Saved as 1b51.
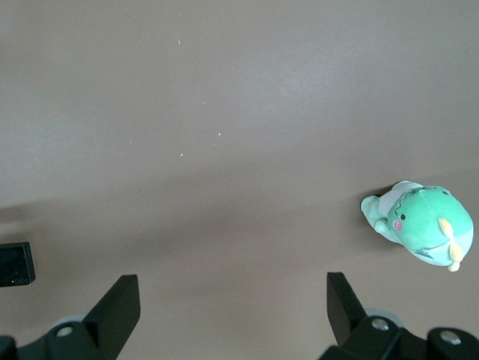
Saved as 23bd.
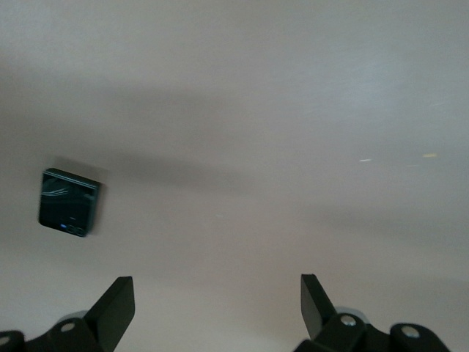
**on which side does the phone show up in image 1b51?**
left

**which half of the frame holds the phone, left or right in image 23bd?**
left

